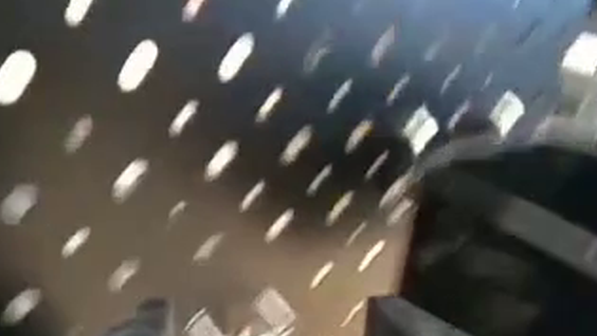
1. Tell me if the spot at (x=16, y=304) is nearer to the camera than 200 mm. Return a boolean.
true
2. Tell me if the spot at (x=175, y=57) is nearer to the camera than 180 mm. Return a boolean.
true
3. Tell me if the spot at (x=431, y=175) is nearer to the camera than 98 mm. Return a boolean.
false
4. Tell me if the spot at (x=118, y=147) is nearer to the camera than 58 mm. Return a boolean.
false
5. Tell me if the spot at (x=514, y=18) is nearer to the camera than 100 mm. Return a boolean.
false
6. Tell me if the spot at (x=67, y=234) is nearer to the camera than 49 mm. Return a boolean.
false
